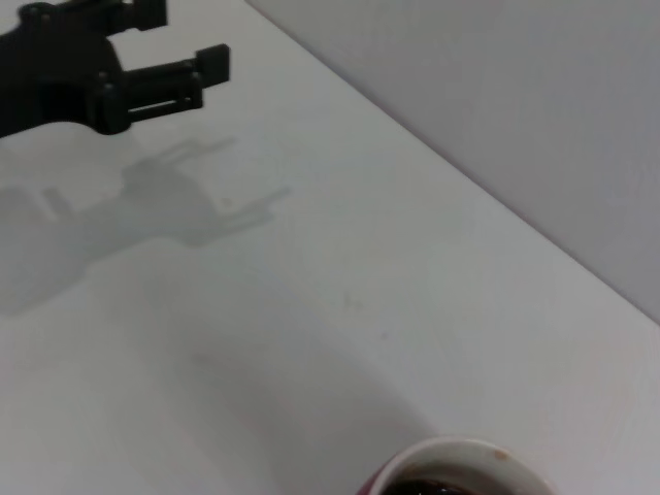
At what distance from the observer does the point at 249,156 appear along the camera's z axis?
1.514 feet

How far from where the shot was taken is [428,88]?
463 millimetres

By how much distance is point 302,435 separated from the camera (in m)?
0.322

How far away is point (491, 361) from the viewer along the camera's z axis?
371 mm

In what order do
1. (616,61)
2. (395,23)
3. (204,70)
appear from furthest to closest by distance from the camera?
(395,23) > (616,61) > (204,70)

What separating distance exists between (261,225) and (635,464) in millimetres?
261

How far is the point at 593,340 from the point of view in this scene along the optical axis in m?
0.393

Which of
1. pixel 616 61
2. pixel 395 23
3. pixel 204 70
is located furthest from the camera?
pixel 395 23

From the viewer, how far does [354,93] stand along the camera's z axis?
534mm

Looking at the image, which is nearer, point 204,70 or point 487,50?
point 204,70

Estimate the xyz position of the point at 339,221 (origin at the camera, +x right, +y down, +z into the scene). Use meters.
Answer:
(0.002, -0.019, 0.430)

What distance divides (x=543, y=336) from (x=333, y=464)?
0.159 m

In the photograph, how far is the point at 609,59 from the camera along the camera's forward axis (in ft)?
1.129

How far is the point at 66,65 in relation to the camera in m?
0.271

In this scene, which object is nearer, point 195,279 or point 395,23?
point 195,279

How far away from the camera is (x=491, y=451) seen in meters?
0.242

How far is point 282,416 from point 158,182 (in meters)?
0.192

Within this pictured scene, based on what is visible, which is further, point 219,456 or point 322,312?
point 322,312

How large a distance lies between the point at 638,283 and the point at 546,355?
8.3 centimetres

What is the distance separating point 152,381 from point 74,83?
0.154 meters

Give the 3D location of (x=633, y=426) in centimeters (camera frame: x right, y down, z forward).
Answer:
(16.8, 10.0, 35.6)

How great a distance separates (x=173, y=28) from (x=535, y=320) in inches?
15.70

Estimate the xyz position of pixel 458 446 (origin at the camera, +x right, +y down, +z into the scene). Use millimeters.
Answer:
(47, 77, 245)
